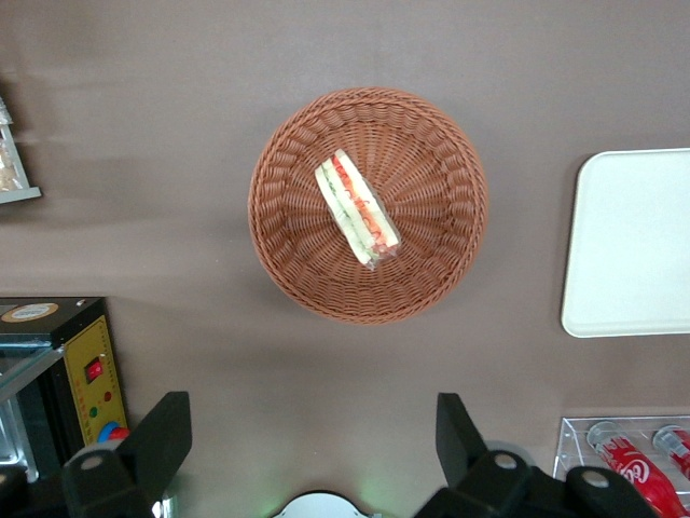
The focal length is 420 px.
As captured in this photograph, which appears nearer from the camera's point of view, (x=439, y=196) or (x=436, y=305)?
(x=439, y=196)

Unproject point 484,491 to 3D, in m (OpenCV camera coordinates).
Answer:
(0.030, 0.050, 0.092)

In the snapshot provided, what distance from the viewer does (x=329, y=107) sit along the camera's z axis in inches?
18.59

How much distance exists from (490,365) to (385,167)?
34.2cm

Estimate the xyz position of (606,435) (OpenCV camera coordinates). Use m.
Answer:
(0.407, 0.269, 0.654)

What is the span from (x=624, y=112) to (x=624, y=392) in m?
0.419

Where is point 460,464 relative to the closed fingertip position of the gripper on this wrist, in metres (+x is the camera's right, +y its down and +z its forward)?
(0.043, 0.003, -0.048)

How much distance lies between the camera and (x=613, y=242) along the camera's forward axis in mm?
575

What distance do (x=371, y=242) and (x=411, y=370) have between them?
27.6 cm

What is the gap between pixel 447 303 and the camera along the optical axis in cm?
60.7

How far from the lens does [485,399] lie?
655mm

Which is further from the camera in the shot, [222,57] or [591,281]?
[591,281]

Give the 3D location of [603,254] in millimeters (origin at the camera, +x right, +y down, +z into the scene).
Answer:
(357, -15, 581)

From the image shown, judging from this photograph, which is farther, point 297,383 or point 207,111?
point 297,383

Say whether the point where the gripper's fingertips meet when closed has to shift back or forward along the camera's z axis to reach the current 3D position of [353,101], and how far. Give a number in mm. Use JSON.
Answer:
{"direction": "forward", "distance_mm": 307}

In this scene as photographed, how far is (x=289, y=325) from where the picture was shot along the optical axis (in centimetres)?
61.9

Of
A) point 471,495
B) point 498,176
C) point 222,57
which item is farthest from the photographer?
point 498,176

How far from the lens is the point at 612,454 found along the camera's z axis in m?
0.620

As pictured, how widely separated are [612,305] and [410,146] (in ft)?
1.246

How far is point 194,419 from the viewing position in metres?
0.670

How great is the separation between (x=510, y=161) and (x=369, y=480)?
55.4 cm

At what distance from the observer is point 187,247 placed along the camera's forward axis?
1.916ft

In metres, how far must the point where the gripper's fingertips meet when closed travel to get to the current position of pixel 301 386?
0.509

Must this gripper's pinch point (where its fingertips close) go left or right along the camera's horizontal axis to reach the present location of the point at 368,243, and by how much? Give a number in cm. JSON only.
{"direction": "right", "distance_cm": 3.4}

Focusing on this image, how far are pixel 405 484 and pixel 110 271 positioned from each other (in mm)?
580

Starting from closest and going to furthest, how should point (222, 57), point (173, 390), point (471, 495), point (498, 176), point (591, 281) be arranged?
1. point (471, 495)
2. point (222, 57)
3. point (498, 176)
4. point (591, 281)
5. point (173, 390)

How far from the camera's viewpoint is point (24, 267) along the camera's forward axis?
0.594m
